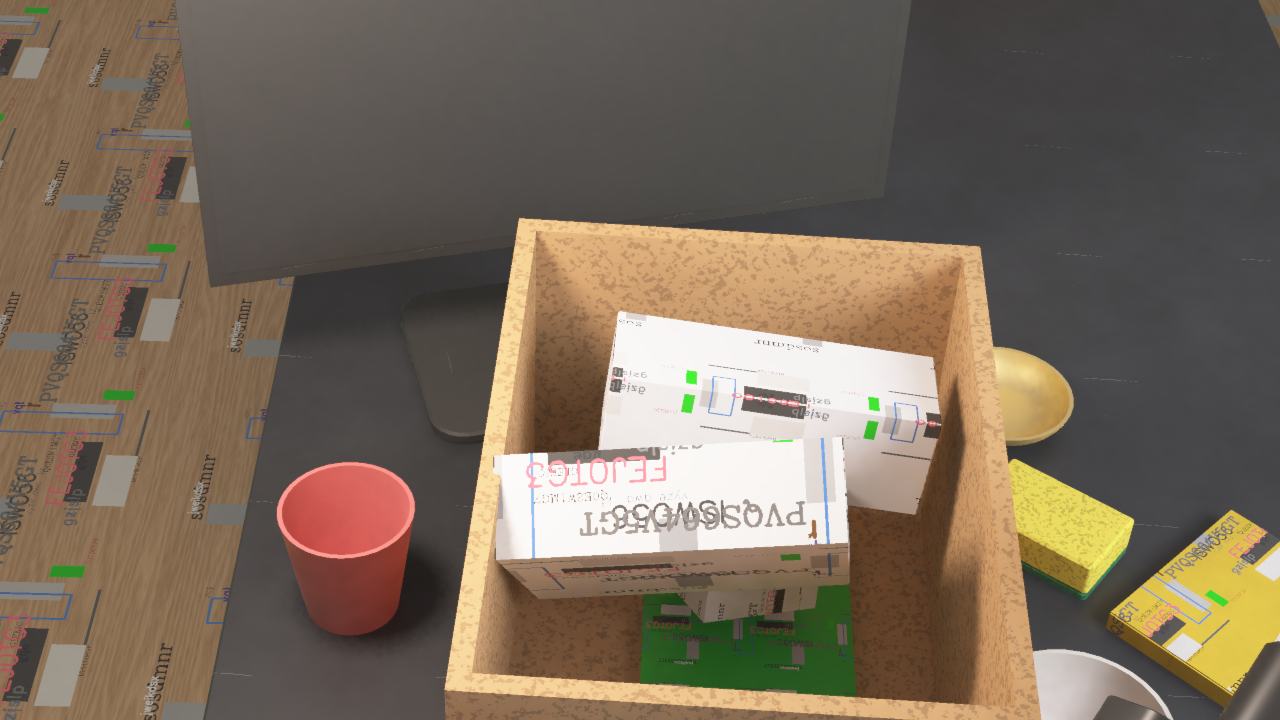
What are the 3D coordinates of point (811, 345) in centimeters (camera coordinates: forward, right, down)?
(129.2, 10.8, -0.9)

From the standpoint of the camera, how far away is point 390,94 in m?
1.38

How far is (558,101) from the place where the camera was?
55.73 inches

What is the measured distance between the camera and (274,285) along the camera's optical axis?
271.1cm

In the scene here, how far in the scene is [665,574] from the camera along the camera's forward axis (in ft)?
3.97

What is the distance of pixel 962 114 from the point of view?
1.85 metres

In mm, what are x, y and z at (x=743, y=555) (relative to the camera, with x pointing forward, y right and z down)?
(1150, 58, 110)

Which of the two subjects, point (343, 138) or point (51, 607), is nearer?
point (343, 138)

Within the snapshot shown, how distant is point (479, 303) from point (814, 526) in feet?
1.77

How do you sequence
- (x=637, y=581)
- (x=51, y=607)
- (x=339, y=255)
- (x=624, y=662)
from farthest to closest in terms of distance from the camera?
(x=51, y=607), (x=339, y=255), (x=624, y=662), (x=637, y=581)

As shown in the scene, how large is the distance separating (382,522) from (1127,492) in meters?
0.54

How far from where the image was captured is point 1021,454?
1504mm

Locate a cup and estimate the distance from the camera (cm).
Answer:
[348, 526], 136.7 cm

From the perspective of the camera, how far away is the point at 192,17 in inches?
51.13

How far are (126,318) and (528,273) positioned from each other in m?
1.48

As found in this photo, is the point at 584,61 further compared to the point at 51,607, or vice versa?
the point at 51,607

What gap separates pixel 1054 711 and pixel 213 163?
658 millimetres

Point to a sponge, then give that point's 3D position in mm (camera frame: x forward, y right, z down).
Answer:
[1065,531], at (1397, 291, 117)

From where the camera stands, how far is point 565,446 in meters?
1.44
